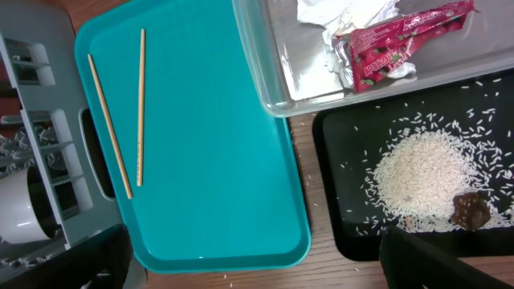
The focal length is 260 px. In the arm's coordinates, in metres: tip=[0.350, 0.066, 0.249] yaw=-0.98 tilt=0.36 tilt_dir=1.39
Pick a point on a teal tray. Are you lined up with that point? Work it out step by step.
Teal tray: at (217, 177)
Spot straight below the gripper: (307, 137)
Gap right in the image: about -0.128 m
Gap up in the image: about -0.065 m
Image right, in the arm's axes = (cos(yaw), sin(yaw)) = (cos(-0.98), sin(-0.98)) = (0.557, -0.830)
Image up, in the arm's axes = (-sin(yaw), cos(yaw)) = (0.830, 0.557)
Move = gap right * image right + gap up * image up = -0.128 * (0.557, -0.830) + (-0.065) * (0.830, 0.557) = (-0.125, 0.070) m
Goal = tip + move = (0.350, 0.066) + (-0.125, 0.070) = (0.225, 0.136) m
Distance to move = sqrt((-0.125)^2 + 0.070^2) = 0.143 m
Lined up (within 0.02 m)? 0.143 >= 0.02, so no
